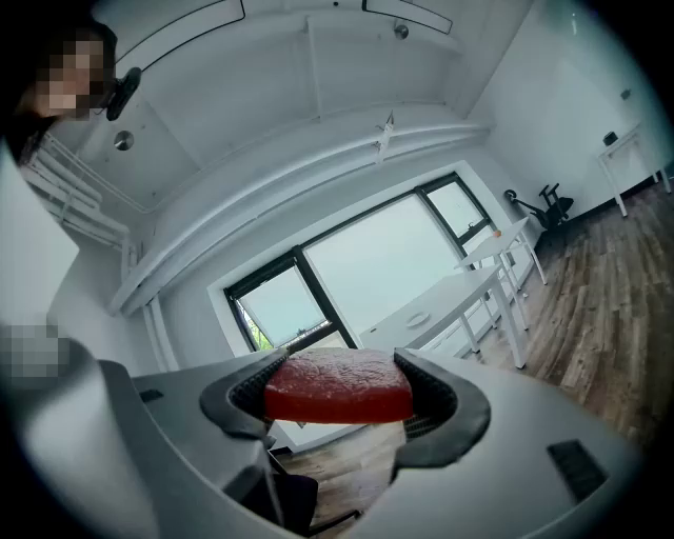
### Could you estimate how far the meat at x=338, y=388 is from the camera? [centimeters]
6.4 centimetres

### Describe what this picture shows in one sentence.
A gripper holds a red, meat-like piece between its black jaws in a white room with large windows, white tables and a wood-look floor.

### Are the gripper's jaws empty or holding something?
The jaws are holding something.

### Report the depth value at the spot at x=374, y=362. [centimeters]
8.6 centimetres

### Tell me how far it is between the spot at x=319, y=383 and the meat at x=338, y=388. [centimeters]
1.0 centimetres

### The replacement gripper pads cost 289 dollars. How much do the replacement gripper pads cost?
289 dollars

